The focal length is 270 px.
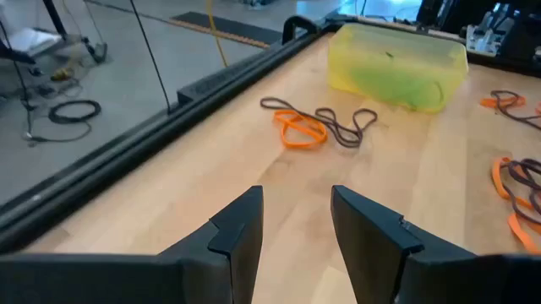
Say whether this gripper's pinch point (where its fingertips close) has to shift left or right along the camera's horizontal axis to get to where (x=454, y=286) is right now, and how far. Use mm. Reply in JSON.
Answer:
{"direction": "right", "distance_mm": 20}

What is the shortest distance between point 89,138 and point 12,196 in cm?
46.6

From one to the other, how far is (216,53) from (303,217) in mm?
2638

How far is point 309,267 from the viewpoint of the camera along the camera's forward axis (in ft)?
0.694

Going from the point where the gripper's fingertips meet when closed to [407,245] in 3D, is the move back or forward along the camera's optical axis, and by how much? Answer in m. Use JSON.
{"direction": "back", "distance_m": 0.048}

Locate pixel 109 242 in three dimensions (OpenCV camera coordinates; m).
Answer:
(-0.131, 0.071, 0.219)

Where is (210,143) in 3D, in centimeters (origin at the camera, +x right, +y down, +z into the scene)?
(-7.2, -1.2, 31.5)

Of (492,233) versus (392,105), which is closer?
(492,233)

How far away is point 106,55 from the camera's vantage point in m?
2.489

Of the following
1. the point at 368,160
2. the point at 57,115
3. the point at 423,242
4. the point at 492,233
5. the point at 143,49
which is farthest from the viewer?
the point at 143,49

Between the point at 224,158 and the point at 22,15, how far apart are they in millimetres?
3561

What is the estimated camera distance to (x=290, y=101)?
0.392 m

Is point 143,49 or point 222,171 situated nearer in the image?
point 222,171

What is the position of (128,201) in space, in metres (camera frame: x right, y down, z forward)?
(-0.133, 0.043, 0.250)

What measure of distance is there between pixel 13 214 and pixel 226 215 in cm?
23.5

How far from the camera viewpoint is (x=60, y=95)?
1.958 m

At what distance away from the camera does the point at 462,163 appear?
1.018 feet

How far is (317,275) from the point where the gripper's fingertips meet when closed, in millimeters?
124

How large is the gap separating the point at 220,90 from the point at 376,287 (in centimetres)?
34.5

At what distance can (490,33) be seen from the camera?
1.851 feet

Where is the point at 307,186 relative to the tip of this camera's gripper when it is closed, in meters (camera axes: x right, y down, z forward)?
(0.024, 0.012, 0.165)

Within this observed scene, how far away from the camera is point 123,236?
0.734 ft

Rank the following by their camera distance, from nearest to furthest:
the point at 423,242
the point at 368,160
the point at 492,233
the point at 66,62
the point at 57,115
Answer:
the point at 423,242
the point at 492,233
the point at 368,160
the point at 57,115
the point at 66,62

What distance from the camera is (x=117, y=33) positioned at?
291.0cm

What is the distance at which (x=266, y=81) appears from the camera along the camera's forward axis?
435 millimetres

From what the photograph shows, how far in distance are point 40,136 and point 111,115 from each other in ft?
1.293

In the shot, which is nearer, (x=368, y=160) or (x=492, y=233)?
(x=492, y=233)
